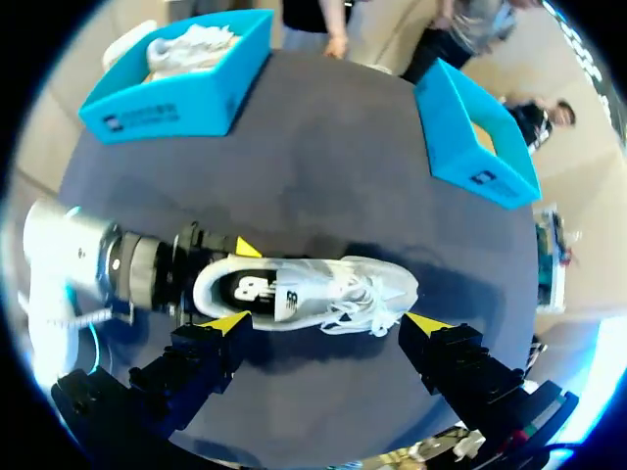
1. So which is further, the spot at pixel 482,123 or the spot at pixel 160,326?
spot at pixel 482,123
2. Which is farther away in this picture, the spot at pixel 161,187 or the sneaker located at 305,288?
spot at pixel 161,187
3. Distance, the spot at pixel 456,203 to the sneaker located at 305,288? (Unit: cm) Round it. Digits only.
39
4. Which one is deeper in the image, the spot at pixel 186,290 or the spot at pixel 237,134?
spot at pixel 237,134
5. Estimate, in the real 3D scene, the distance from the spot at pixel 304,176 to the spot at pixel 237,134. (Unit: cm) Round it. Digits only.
15
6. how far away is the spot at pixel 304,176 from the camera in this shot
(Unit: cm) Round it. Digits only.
32
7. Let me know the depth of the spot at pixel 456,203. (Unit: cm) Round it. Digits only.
39
